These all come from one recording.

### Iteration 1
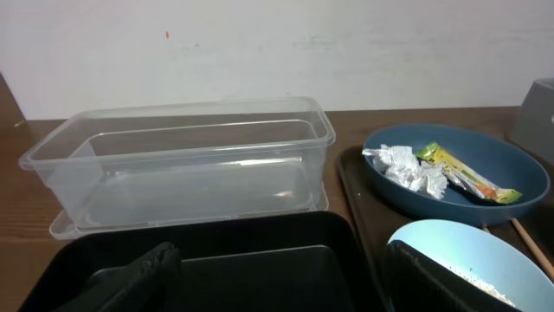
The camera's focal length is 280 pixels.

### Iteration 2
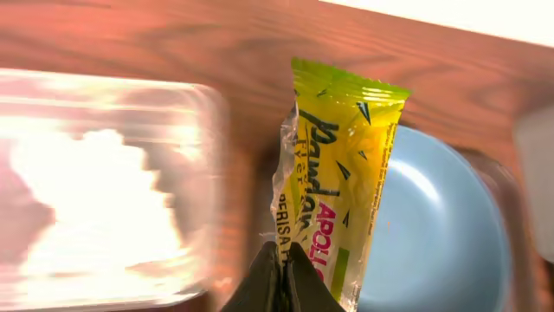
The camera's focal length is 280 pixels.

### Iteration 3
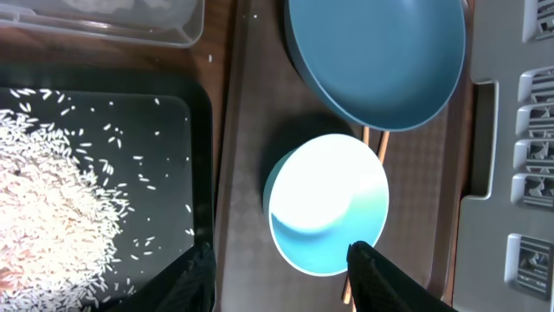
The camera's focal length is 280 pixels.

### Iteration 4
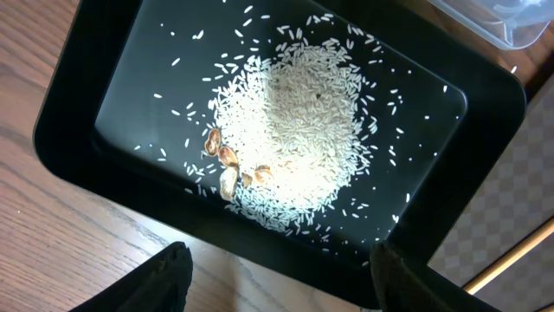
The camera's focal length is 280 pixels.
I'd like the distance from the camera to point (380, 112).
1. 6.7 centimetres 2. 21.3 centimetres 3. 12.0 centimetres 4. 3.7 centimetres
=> 2
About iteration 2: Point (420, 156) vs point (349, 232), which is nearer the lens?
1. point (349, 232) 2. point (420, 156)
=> 1
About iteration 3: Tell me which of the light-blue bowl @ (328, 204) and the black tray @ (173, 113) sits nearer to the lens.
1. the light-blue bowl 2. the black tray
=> 2
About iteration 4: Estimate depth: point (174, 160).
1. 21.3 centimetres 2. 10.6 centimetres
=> 1
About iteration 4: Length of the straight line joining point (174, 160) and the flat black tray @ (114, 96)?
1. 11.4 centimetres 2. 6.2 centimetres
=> 2
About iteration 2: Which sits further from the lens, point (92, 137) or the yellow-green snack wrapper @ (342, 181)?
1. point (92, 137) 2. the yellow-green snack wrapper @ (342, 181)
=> 1
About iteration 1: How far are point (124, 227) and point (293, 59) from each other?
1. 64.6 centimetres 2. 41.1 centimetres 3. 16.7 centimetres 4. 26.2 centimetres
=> 2
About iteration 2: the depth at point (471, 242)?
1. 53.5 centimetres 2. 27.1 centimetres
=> 2
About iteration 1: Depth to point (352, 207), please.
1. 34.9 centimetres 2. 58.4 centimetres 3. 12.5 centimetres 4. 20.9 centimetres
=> 1
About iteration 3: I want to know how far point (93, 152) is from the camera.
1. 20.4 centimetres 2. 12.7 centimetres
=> 1
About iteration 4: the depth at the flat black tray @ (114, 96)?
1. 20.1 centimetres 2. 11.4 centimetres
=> 1
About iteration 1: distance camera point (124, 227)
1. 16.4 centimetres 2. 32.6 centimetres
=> 2
